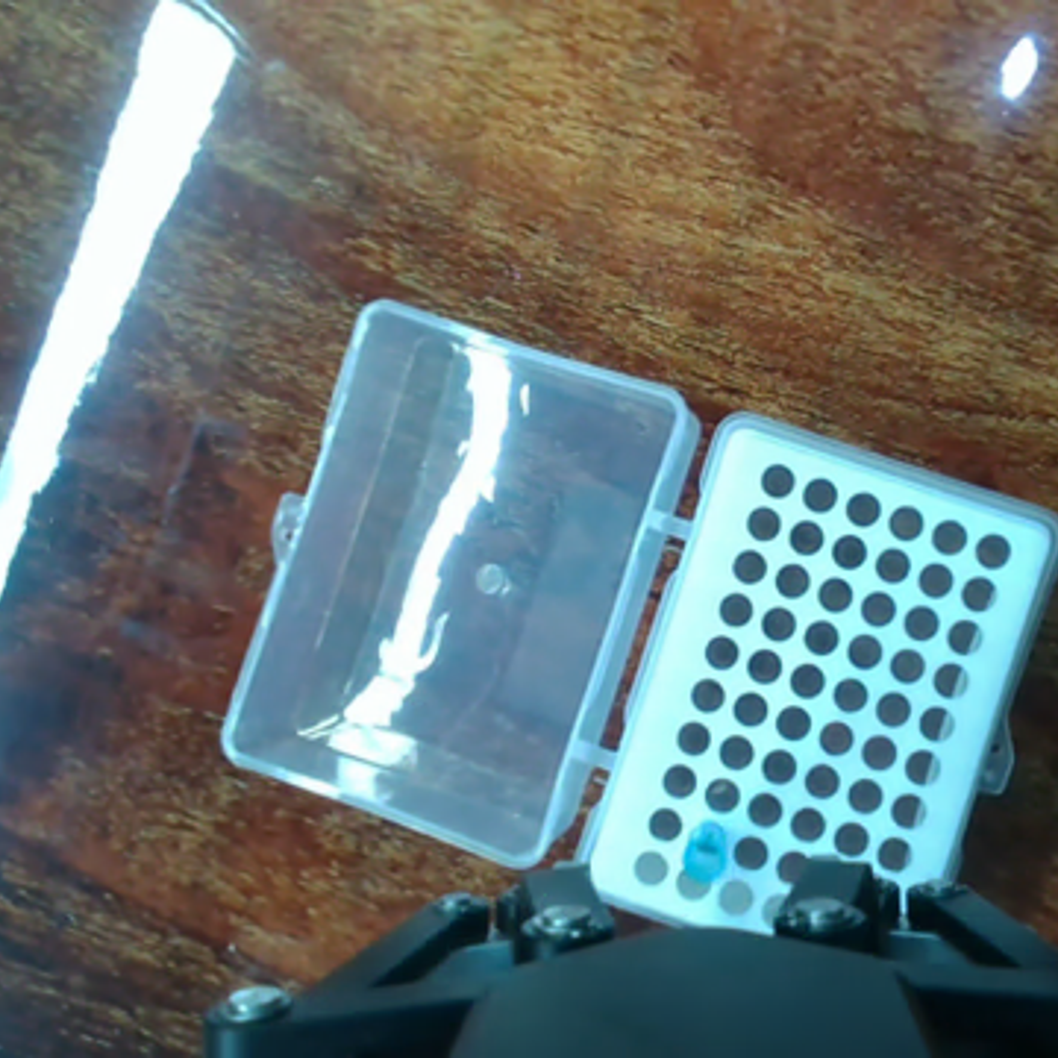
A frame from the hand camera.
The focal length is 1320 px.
* **the lid at x=468, y=553 width, estimated:** 9 centimetres
